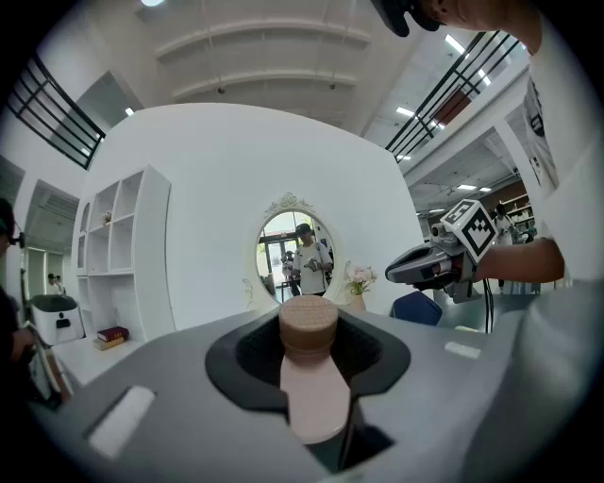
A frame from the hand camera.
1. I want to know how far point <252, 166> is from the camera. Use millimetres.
821 millimetres.
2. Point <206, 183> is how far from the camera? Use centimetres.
76.9 centimetres.
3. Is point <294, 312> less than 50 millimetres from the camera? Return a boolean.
False
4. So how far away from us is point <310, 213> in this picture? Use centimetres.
82.1 centimetres.
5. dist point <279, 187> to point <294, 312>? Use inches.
32.4 inches.
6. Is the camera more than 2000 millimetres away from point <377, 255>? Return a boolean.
False
